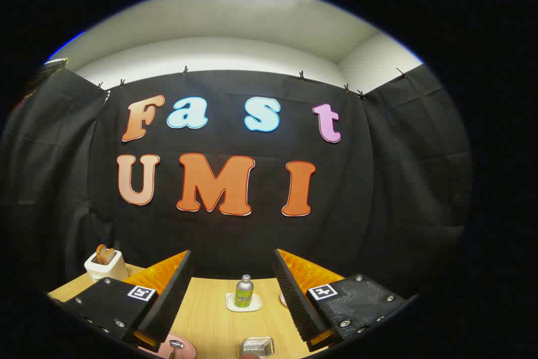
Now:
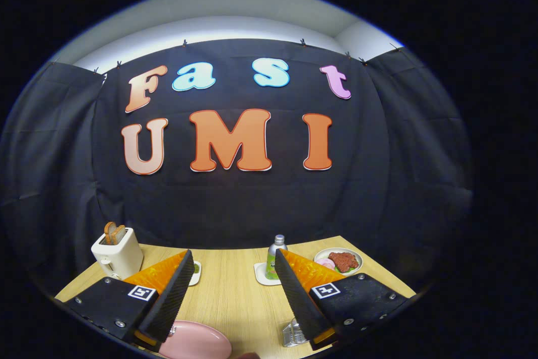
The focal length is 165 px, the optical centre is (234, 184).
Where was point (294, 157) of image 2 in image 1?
[273, 203]
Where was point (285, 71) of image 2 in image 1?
[277, 113]
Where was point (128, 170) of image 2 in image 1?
[121, 197]
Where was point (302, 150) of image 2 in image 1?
[282, 197]
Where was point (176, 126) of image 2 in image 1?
[167, 164]
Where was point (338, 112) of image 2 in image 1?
[324, 157]
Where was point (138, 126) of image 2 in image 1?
[133, 158]
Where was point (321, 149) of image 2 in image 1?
[300, 197]
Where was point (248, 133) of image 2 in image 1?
[231, 180]
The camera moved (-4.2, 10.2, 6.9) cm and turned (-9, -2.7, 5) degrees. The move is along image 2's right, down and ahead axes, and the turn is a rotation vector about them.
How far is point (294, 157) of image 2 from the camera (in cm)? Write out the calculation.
Same point in image 1: (273, 203)
Lens distortion: too large to triangulate
Estimated depth ≈ 70.4 cm
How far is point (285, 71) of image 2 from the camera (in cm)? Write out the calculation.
Same point in image 1: (277, 113)
Lens distortion: too large to triangulate
Estimated depth ≈ 62.0 cm
